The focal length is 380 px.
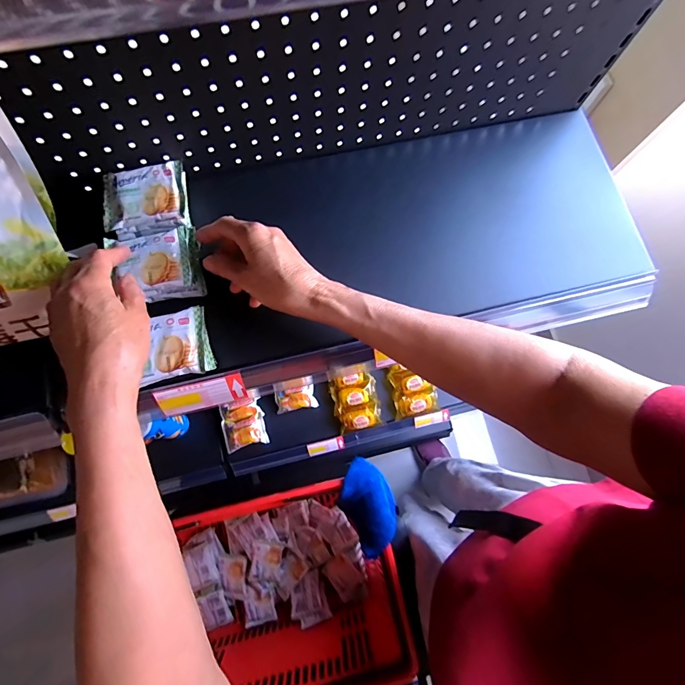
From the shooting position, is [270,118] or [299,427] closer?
[270,118]

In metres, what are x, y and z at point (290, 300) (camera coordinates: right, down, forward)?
(-0.048, -0.038, 0.349)

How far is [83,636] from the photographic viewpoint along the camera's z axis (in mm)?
232

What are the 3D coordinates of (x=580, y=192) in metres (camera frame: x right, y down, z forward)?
(0.316, -0.200, 0.505)

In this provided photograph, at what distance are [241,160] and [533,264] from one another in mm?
434

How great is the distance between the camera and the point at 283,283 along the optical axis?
0.346 m

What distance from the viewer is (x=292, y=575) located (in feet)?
2.648

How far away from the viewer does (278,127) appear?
42.0cm

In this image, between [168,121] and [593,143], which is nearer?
[168,121]

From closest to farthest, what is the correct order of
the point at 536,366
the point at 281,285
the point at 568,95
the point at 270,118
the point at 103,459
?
the point at 103,459, the point at 536,366, the point at 281,285, the point at 270,118, the point at 568,95

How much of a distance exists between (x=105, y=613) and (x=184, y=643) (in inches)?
2.17

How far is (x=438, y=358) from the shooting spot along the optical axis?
13.28 inches

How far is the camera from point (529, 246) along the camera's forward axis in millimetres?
564

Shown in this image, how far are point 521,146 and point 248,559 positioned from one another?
89.7 centimetres

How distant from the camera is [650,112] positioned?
670mm

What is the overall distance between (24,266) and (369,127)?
15.36 inches

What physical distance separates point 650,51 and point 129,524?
0.920 m

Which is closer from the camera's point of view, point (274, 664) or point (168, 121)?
point (168, 121)

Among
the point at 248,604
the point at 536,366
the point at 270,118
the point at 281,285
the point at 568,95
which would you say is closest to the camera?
the point at 536,366

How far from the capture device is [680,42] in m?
0.548

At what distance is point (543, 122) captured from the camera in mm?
492

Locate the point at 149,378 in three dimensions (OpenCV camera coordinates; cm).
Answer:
(-18.6, 3.5, 36.7)

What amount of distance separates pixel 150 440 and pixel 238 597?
0.385 m
